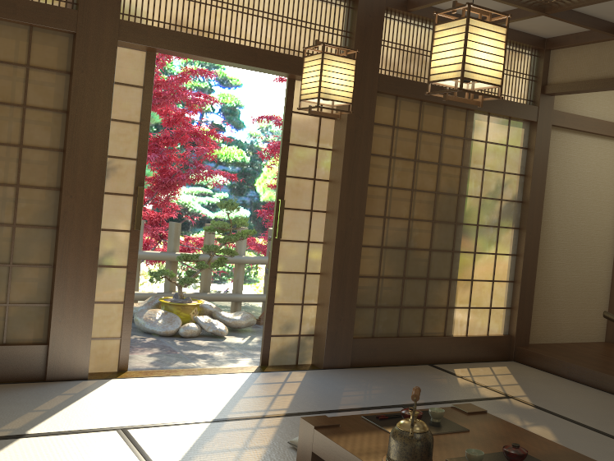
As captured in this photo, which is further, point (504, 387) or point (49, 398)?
point (504, 387)

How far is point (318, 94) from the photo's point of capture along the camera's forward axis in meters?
3.87

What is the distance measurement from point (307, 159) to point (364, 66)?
2.79ft

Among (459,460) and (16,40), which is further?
(16,40)

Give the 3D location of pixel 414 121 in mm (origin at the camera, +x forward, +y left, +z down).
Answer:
(6063, -908, -917)

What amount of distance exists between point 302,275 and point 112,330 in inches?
59.6

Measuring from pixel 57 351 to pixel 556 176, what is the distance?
471cm

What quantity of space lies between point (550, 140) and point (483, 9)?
4253 mm

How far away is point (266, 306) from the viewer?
5.67m

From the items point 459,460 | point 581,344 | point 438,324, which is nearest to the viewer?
point 459,460

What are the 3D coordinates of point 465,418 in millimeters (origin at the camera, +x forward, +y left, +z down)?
(3500, -764, 907)

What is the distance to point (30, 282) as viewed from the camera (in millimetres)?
4743

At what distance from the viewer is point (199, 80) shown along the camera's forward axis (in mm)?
11644

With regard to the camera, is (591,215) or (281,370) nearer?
(281,370)

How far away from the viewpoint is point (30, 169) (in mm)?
4684

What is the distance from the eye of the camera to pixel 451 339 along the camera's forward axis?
6.40 m

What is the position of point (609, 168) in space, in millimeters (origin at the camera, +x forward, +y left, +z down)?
(7239, -3068, -624)

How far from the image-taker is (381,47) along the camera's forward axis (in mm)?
5730

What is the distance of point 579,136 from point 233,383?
13.8ft

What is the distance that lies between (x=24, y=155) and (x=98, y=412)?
5.49 ft

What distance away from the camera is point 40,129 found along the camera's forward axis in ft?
15.4

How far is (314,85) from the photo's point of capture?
3.92 m

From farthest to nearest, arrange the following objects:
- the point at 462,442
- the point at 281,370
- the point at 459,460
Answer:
the point at 281,370 > the point at 462,442 > the point at 459,460
